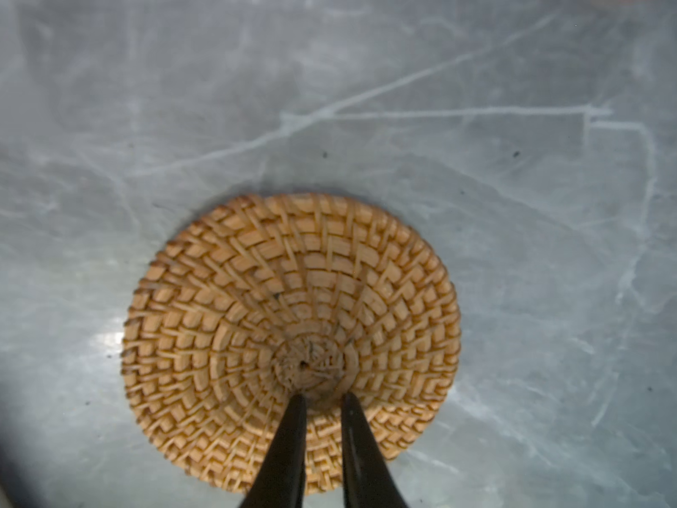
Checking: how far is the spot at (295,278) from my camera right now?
8.4 centimeters
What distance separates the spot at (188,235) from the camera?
7.6 centimeters
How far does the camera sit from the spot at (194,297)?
8.0 centimeters
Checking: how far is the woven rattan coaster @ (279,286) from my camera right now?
8.4 centimeters
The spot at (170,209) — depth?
7.5 centimeters
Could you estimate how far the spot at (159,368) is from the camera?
8.4 centimeters
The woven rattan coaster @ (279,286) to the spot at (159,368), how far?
4.4 centimeters
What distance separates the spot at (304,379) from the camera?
9.3 centimeters
